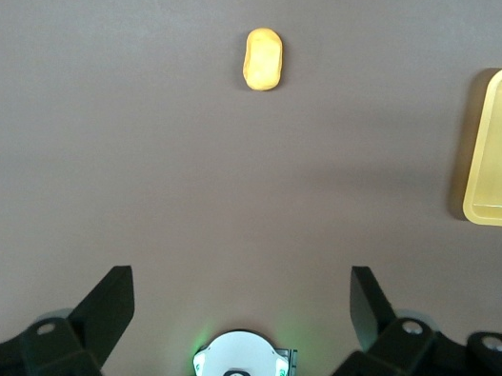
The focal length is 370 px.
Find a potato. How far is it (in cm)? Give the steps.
Location: (265, 60)
Endpoints: (259, 91), (267, 28)
Apparent size = sqrt((267 - 259)^2 + (91 - 28)^2) = 64 px
True size ≈ 9.2 cm
Depth = focal length * true size / apparent size = 370 * 9.2 / 64 = 53.2 cm
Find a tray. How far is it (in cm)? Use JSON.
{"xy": [476, 157], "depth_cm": 59.8}
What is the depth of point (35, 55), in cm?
60.9
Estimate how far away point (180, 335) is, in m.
0.720
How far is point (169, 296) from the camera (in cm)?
70.1
